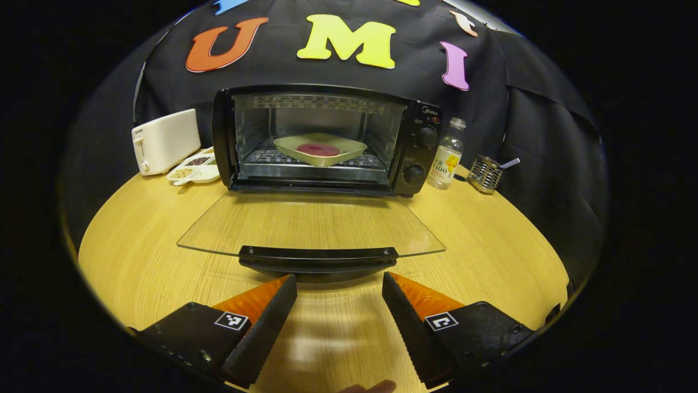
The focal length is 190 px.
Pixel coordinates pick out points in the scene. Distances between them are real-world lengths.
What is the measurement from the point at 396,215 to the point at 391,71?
549 mm

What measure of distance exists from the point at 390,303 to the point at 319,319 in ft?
0.216

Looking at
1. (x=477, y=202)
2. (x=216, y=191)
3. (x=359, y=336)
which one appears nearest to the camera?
(x=359, y=336)

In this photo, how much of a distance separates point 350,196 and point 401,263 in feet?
0.501

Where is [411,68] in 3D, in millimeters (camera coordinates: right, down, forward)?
(225, -510, 469)

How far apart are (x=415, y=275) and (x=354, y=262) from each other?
8.9 cm

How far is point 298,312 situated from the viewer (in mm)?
129

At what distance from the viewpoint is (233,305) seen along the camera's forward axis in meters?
0.077

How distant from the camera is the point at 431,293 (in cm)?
10.1

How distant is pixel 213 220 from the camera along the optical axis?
0.208 metres

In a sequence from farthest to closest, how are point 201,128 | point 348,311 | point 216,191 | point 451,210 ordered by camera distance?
point 201,128, point 451,210, point 216,191, point 348,311

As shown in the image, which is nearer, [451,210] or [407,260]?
[407,260]

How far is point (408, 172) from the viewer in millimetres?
274

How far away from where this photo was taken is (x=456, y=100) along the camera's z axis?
1.803ft

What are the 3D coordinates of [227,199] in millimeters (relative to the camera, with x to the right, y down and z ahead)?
(-201, 5, 256)

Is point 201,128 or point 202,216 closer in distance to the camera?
point 202,216

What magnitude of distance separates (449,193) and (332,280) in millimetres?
352

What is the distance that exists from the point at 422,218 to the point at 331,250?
19.3cm

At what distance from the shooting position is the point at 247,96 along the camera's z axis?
18.6cm

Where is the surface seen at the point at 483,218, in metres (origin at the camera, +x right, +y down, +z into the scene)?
(0.284, 0.051, 0.311)

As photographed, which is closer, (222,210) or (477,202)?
(222,210)

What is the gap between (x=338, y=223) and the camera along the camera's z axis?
247mm

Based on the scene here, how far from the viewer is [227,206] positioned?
0.241m
